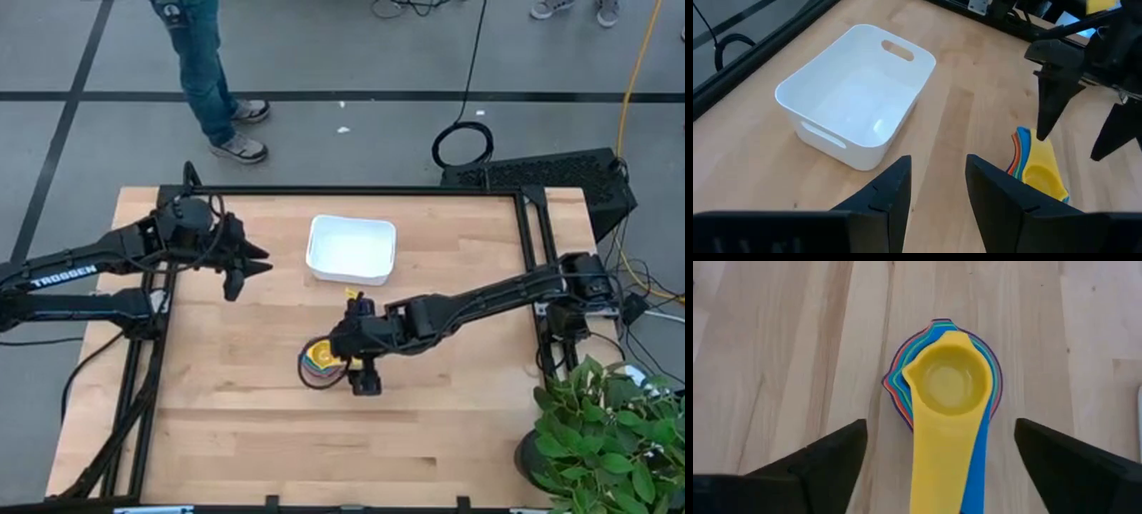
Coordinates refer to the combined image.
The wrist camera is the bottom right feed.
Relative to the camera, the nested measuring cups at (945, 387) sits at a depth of 16 cm.
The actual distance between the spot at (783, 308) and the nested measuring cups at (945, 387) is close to 20 cm.
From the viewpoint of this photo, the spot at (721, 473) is 20 cm away.
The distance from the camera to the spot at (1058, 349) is 23 cm.
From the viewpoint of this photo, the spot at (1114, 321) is 24 cm away.
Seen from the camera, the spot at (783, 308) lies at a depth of 23 cm.
